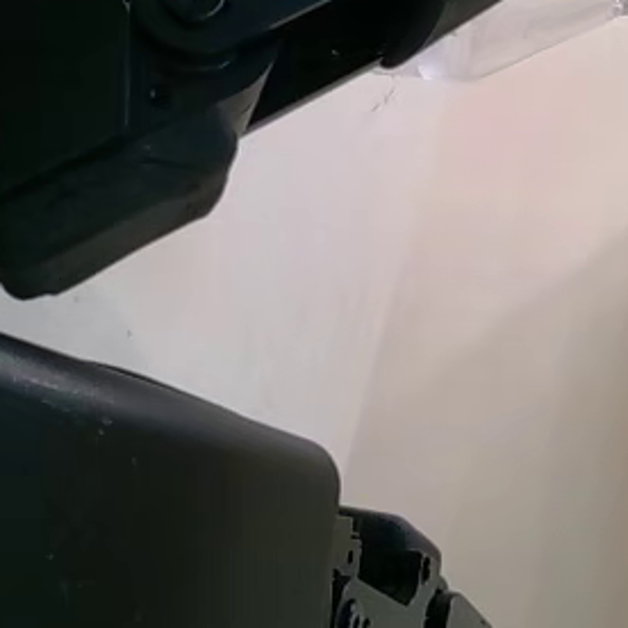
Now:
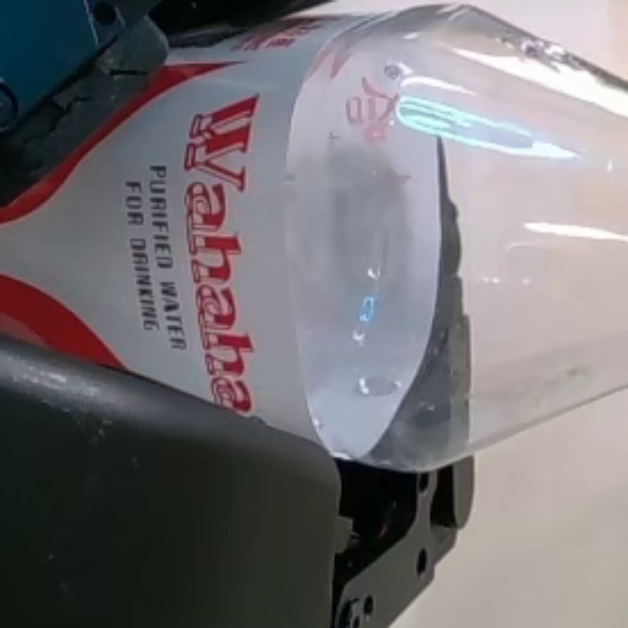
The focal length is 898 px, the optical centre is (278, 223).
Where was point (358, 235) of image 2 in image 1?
out of view
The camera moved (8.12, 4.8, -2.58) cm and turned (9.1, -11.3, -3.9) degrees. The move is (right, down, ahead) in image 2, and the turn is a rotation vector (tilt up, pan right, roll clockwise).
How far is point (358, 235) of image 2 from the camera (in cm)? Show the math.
Match in image 1: out of view, so can't triangulate
Depth by eye ~ 9.3 cm
